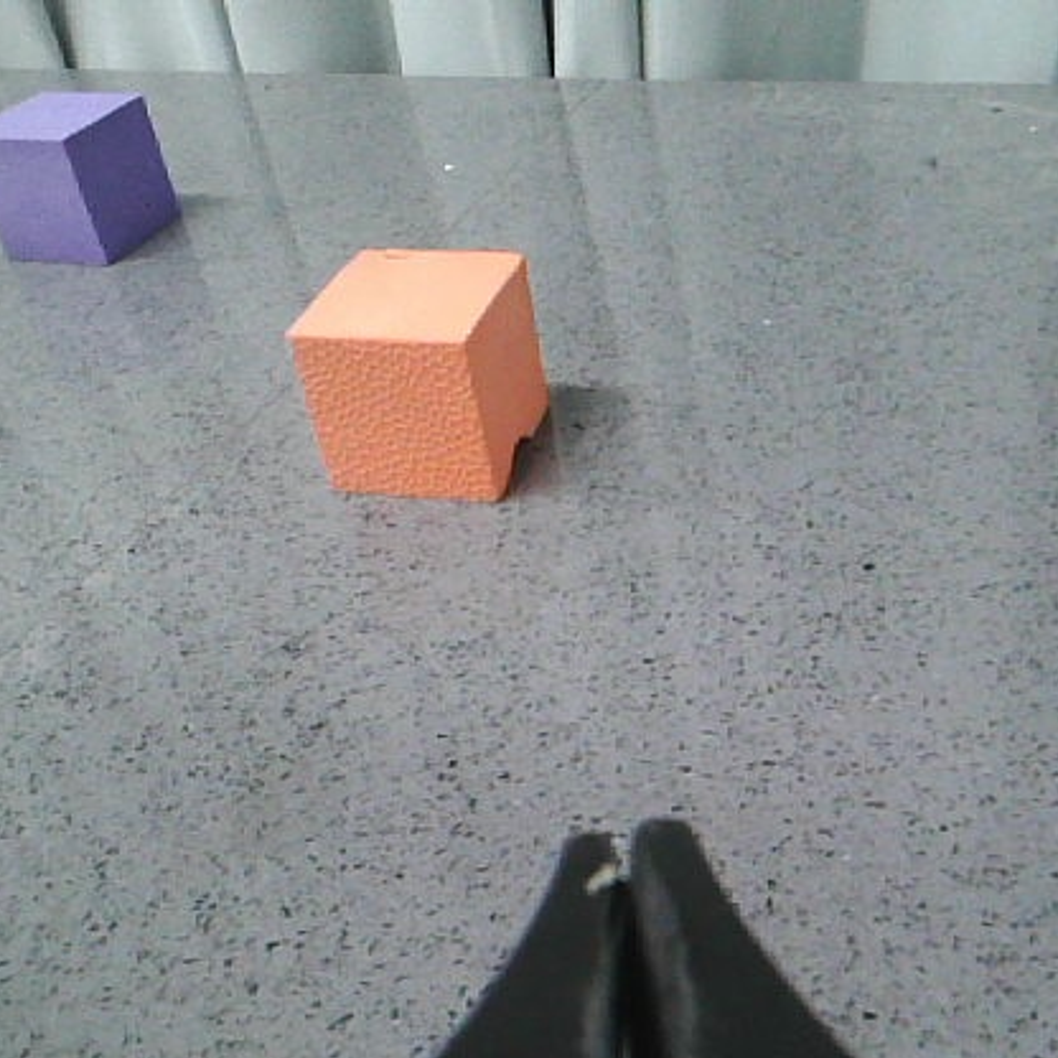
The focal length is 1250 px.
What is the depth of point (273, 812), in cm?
31.4
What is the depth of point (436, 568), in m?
0.386
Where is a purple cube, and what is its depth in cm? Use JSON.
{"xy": [67, 166], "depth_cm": 56.2}
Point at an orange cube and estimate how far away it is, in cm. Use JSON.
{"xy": [418, 344], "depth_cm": 37.7}
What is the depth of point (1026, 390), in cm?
43.3
